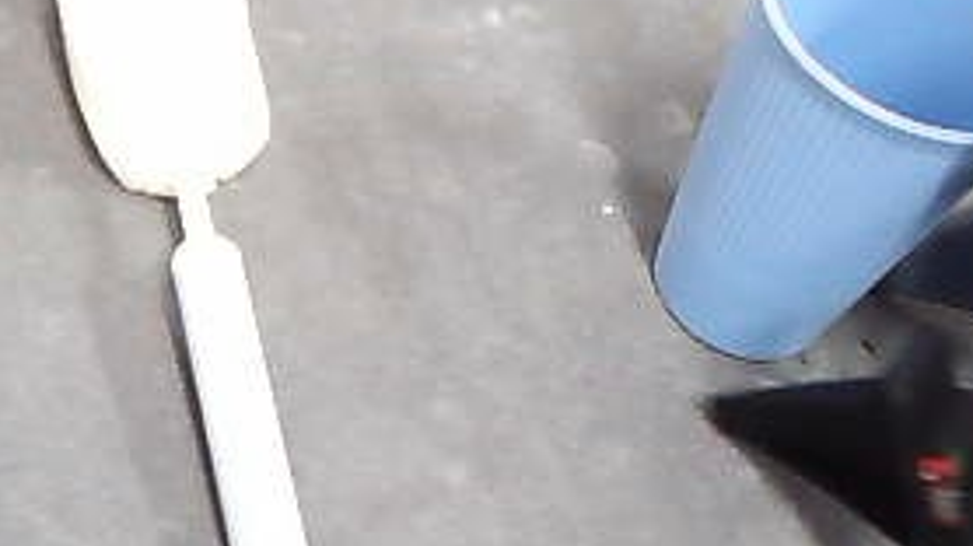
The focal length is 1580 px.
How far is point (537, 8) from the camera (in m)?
0.563
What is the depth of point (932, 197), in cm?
40.8
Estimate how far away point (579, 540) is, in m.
0.438
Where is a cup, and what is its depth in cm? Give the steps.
Position in the image: (785, 250)
Edge pixels: (736, 45), (924, 233)
Span in the image = √((924 - 736)² + (233 - 45)²) = 266 px
Actual span ≈ 7.0 cm
Depth = focal length × actual span / span in the image = 1580 × 7.0 / 266 = 41.6 cm
